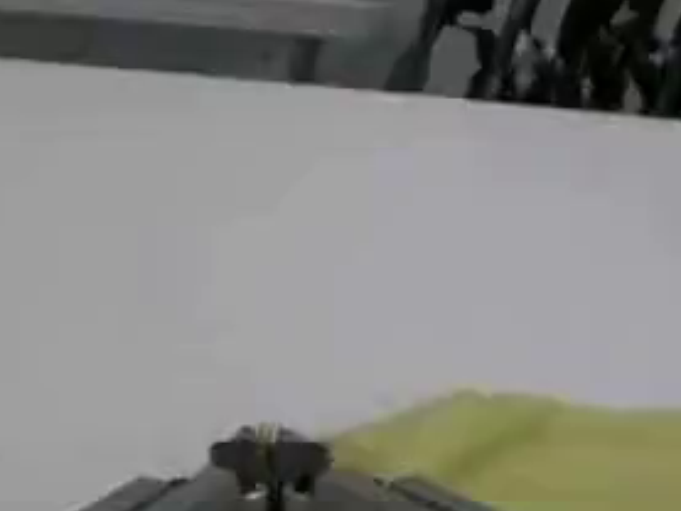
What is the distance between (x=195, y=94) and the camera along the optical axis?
0.444 metres

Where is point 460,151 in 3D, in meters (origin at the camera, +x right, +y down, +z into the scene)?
(0.062, -0.055, 0.446)

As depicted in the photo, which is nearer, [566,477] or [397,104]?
[566,477]

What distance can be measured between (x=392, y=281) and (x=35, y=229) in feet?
0.470

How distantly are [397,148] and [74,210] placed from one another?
0.582 ft

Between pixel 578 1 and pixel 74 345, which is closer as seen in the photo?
pixel 74 345

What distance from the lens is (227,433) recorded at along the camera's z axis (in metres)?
0.242

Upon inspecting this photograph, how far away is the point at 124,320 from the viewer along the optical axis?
0.902 feet

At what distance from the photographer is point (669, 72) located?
1.161 m

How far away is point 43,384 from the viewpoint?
9.50 inches

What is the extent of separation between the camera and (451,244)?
1.191 ft

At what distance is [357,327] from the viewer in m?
0.299

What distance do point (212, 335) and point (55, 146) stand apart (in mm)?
148

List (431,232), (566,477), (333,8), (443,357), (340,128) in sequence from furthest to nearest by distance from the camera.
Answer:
(333,8)
(340,128)
(431,232)
(443,357)
(566,477)

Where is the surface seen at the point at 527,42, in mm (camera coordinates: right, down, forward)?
(225, -263, 1048)

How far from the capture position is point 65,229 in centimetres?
31.3

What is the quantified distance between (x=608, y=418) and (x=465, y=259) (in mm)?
96

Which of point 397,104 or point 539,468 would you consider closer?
point 539,468

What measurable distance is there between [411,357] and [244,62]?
3.292ft

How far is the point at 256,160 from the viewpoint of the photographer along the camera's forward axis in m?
0.392

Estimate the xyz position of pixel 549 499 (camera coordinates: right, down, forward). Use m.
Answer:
(0.059, 0.071, 0.245)

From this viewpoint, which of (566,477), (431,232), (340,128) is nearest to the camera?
(566,477)

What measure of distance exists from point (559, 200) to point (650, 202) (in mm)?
51
